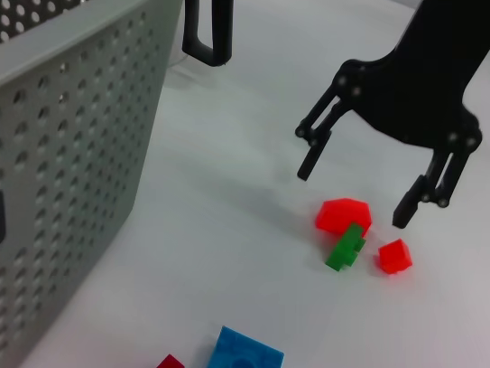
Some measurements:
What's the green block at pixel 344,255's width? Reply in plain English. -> roughly 1.3 centimeters
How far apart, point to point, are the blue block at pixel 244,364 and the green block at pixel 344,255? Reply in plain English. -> Just about 10.0 centimeters.
